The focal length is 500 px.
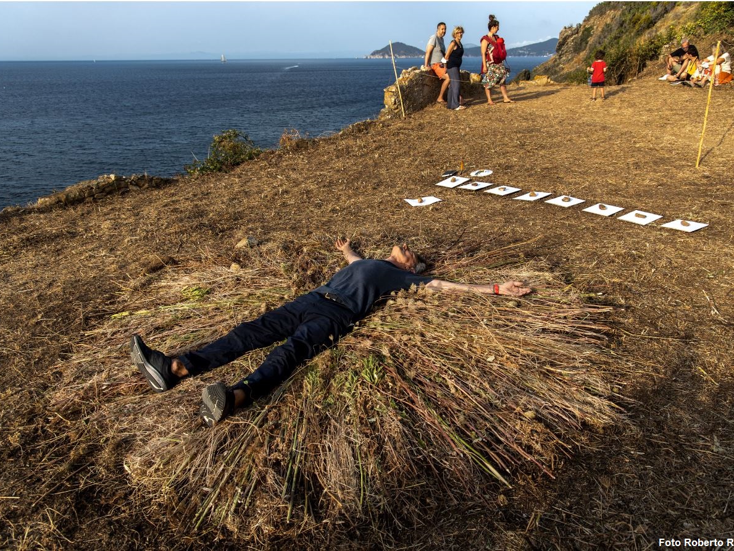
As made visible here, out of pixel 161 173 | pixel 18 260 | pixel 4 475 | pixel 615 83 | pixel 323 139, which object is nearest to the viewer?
pixel 4 475

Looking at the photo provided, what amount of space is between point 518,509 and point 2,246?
7012 mm

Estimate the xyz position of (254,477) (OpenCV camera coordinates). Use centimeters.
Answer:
(-59, 106, 261)

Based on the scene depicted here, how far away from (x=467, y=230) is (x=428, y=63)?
9.58 m

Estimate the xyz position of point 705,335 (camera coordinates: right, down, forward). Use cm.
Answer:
(261, 46, 378)

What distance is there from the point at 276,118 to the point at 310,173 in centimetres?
2918

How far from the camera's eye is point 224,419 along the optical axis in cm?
289

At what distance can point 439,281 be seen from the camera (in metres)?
3.94

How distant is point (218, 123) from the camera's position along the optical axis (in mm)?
35202

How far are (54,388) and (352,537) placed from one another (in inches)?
99.8

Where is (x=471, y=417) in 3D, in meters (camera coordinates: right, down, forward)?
(0.63, 0.85, 2.95)

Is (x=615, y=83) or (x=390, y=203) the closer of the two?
(x=390, y=203)

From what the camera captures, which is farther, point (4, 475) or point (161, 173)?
point (161, 173)

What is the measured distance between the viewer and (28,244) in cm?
663

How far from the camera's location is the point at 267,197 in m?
8.00

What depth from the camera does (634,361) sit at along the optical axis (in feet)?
11.6

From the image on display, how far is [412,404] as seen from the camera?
299cm

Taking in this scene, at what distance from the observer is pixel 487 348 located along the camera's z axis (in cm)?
333

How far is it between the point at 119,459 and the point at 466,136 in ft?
31.4

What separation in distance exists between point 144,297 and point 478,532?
3702mm

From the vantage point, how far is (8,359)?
4.06m

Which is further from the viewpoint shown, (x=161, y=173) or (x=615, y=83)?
(x=161, y=173)

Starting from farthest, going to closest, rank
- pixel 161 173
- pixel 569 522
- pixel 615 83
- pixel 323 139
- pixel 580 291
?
pixel 161 173 > pixel 615 83 > pixel 323 139 > pixel 580 291 > pixel 569 522
